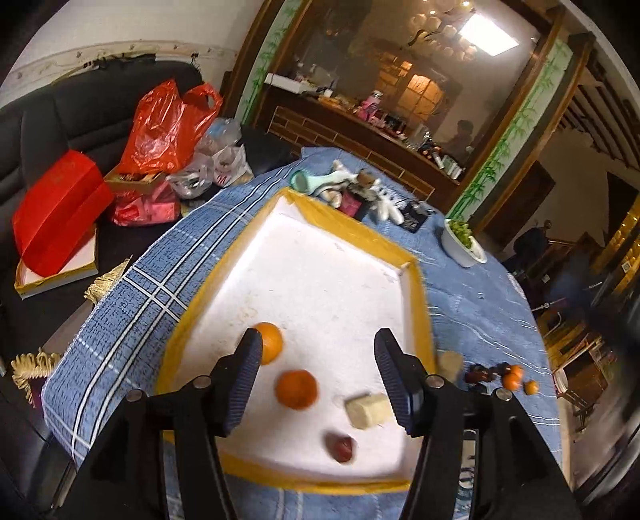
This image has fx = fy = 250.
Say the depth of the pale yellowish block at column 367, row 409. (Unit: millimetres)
178 millimetres
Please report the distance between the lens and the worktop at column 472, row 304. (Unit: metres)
0.434 metres
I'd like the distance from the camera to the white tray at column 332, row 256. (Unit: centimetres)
33.7 centimetres
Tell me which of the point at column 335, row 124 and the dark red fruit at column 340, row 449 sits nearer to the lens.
The dark red fruit at column 340, row 449
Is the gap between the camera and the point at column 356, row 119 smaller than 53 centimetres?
No
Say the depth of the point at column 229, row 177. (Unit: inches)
33.3 inches
